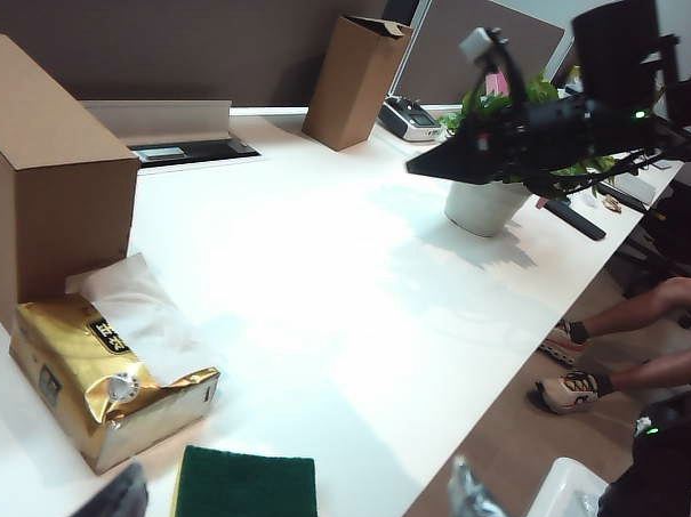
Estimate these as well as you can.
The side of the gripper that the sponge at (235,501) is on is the left.
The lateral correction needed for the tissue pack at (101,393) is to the left.
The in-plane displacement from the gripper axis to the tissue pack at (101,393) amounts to 167 millimeters to the left and 171 millimeters down.
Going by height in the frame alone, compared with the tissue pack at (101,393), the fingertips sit lower.
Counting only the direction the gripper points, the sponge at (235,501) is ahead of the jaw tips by 181 millimeters.
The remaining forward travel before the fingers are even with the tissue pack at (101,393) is 215 millimeters.
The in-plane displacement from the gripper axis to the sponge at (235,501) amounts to 72 millimeters to the left and 242 millimeters down.
